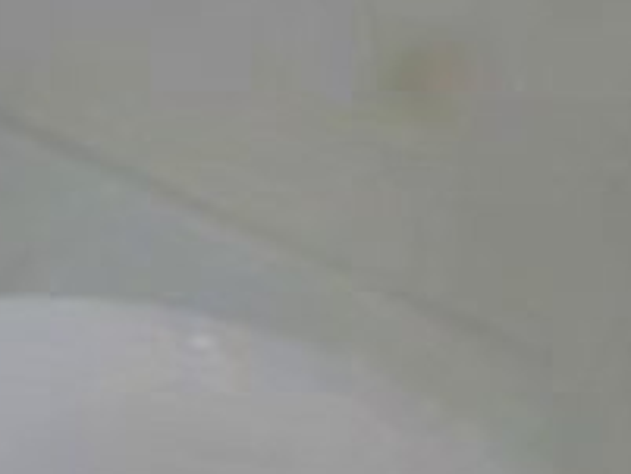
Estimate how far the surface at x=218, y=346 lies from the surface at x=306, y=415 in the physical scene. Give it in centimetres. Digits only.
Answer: 4.8
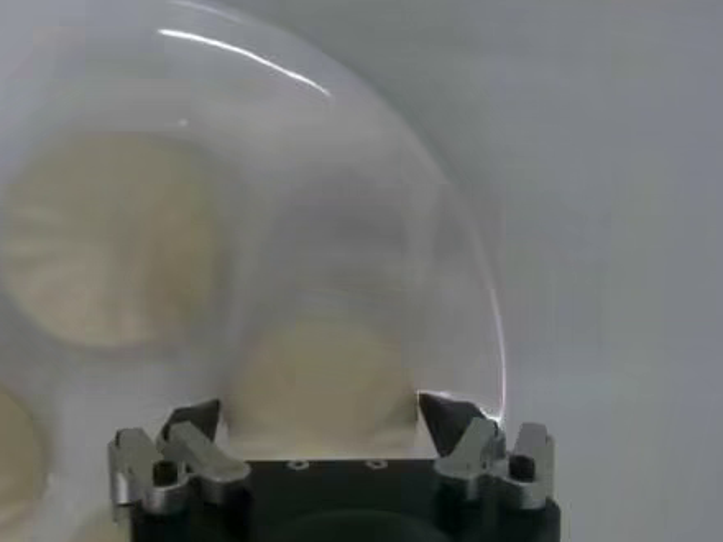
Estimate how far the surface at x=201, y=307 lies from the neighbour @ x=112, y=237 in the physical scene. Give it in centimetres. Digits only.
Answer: 4.5
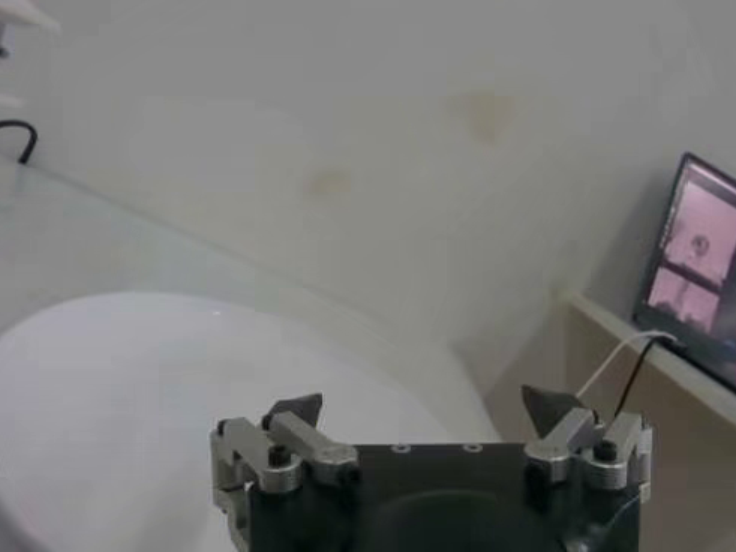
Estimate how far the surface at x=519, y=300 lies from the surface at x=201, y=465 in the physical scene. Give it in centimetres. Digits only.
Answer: 56.8
